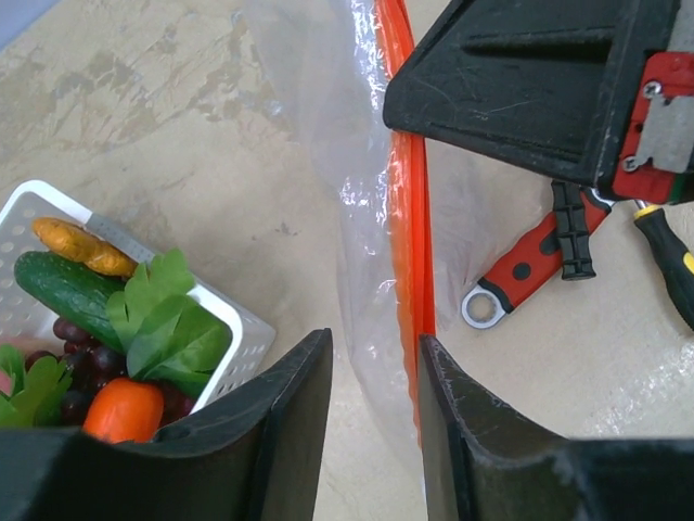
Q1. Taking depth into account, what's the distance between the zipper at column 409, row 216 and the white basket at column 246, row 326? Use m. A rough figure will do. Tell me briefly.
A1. 0.21 m

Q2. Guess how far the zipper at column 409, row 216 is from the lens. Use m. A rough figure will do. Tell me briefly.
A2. About 0.14 m.

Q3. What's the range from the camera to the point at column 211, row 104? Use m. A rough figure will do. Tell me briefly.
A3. Approximately 0.43 m.

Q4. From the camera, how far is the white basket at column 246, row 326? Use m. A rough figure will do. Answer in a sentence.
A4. It's 0.32 m away.

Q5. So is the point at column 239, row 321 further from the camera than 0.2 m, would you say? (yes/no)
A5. yes

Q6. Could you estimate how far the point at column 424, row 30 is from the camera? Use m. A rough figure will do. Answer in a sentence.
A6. It's 0.39 m away.

